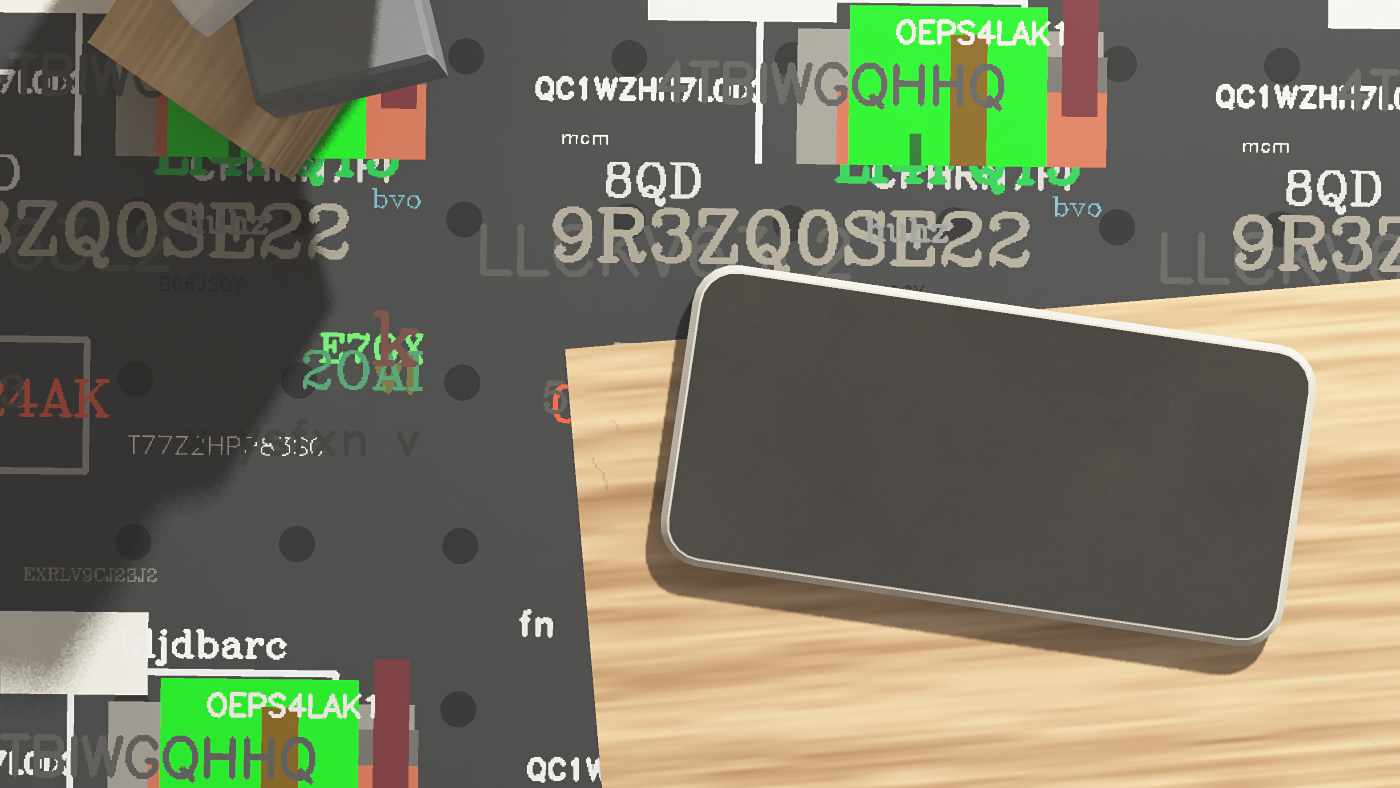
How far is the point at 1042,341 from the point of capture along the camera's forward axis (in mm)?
841

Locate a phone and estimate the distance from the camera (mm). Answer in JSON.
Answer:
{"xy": [988, 455], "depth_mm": 841}

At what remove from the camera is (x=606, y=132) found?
0.850m

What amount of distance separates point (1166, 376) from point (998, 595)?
64mm

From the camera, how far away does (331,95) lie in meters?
0.781

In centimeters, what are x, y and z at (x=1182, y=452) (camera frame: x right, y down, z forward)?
(11.3, 1.4, 84.1)

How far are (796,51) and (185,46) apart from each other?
0.145 meters

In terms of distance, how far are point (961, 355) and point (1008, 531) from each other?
4.3 centimetres

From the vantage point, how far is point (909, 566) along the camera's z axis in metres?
0.841

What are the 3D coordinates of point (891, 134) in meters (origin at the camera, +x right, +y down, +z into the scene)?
(0.045, -0.061, 0.850)

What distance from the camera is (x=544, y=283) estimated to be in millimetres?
850

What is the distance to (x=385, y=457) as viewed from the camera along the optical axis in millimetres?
849

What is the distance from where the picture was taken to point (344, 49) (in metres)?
0.760

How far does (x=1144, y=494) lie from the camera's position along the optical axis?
84.1 cm
